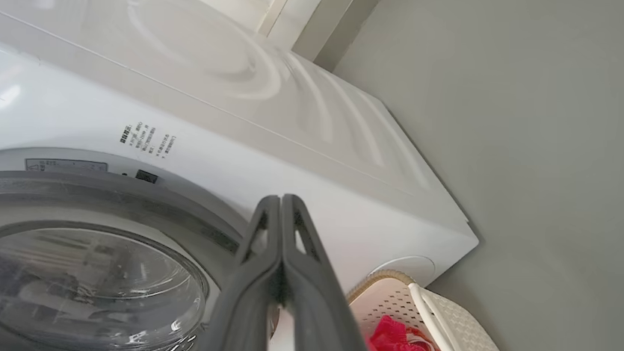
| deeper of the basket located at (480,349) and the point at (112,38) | the basket located at (480,349) |
